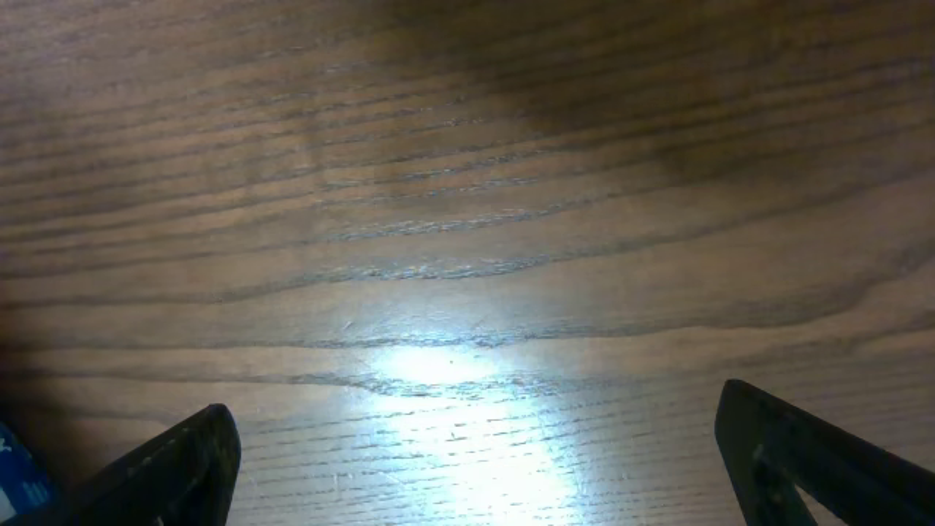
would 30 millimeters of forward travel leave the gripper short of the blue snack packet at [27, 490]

Yes

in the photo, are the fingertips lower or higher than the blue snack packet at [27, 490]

Higher

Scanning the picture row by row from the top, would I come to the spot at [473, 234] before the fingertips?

Yes

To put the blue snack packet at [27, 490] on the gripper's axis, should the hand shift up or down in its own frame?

Down

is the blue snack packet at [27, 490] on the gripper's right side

No

